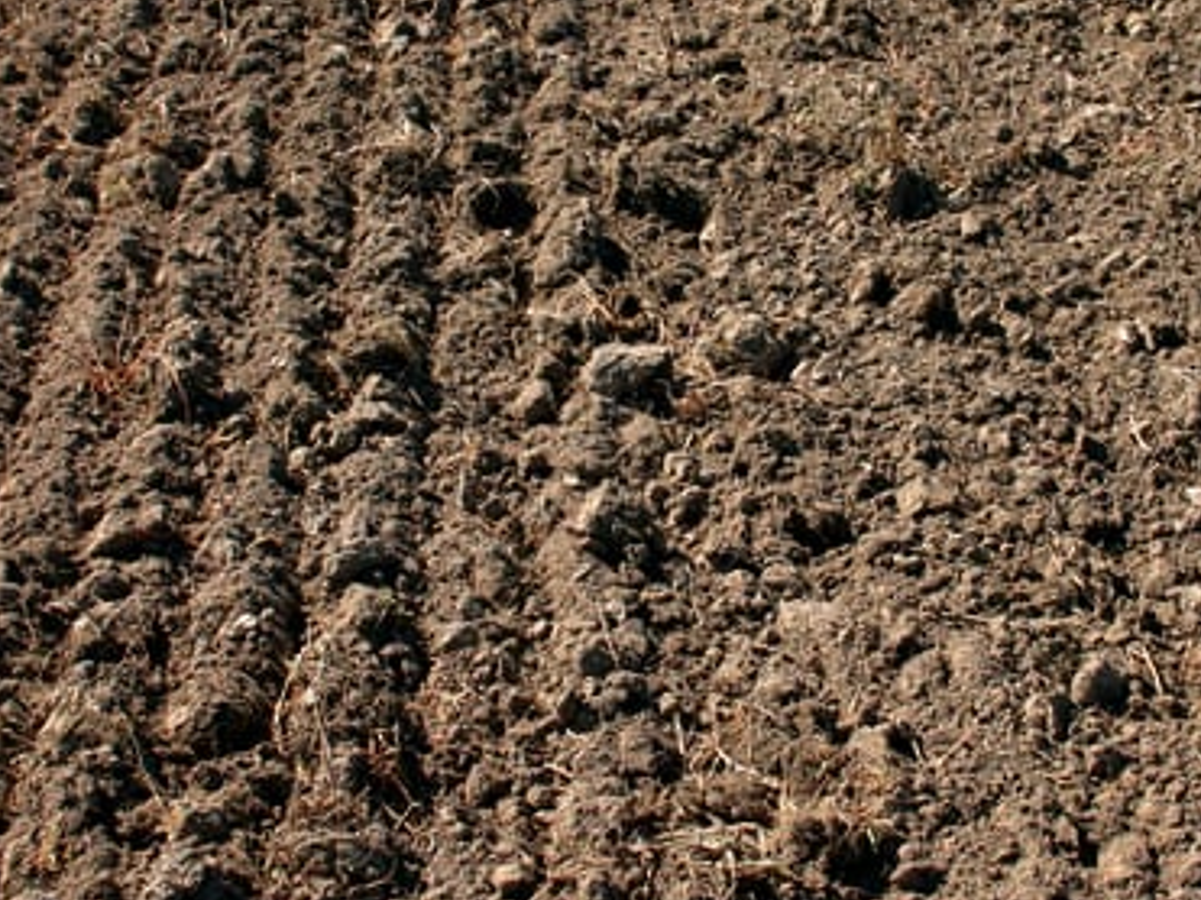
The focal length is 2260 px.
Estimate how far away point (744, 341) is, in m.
4.832
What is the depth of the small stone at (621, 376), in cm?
479.3
